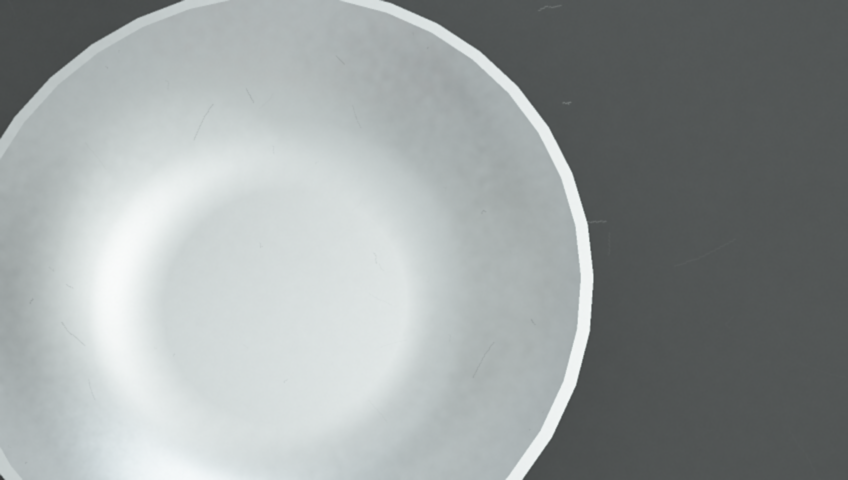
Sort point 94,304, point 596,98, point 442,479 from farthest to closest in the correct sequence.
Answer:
point 596,98
point 94,304
point 442,479

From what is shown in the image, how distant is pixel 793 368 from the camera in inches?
13.24

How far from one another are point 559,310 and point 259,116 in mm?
104

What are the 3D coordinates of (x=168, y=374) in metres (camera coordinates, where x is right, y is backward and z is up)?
(-0.069, -0.332, -0.037)

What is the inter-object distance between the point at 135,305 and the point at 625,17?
0.168m

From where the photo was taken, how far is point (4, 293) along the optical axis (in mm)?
318

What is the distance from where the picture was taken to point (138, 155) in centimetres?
34.3

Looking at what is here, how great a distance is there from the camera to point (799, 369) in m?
0.336

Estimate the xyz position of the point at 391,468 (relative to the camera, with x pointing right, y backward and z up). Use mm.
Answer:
(-8, -318, -60)

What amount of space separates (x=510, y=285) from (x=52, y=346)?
0.403 feet

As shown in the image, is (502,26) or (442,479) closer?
(442,479)

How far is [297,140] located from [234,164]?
0.019 m

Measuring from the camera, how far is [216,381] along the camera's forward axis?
1.088ft

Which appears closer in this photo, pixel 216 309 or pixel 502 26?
pixel 216 309

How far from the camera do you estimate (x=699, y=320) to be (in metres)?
0.341

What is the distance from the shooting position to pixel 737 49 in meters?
0.366

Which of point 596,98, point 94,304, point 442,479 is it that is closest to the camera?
point 442,479

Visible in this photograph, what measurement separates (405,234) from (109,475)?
0.336 ft

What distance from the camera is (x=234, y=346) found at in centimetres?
33.5

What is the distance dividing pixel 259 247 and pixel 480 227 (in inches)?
2.46

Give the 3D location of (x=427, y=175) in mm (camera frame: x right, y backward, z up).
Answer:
(1, -345, 18)

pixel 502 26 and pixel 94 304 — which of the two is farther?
pixel 502 26

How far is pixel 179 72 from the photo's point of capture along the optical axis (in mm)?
341
